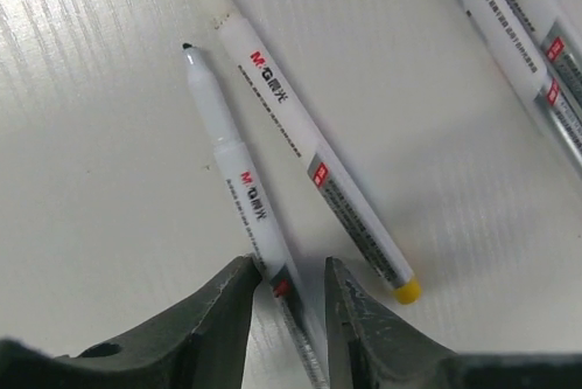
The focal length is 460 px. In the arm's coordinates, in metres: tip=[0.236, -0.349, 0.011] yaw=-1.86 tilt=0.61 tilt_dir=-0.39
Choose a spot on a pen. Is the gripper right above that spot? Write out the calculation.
Pen: at (238, 168)
Spot straight below the gripper: (309, 268)
Offset right in the image ≈ -0.021 m
Offset up in the image ≈ 0.033 m
Image right, in the arm's axes = (cos(yaw), sin(yaw)) = (cos(-1.86), sin(-1.86)) = (-0.285, -0.958)
Image up, in the arm's axes = (-sin(yaw), cos(yaw)) = (0.958, -0.285)
Move = offset right × image right + offset up × image up = -0.021 × (-0.285, -0.958) + 0.033 × (0.958, -0.285) = (0.038, 0.011) m
Goal = tip + move = (0.236, -0.349) + (0.038, 0.011) = (0.274, -0.338) m
Length of the move = √(0.038² + 0.011²) = 0.040 m
Lined up (within 0.02 m)? 0.040 ≥ 0.02, so no
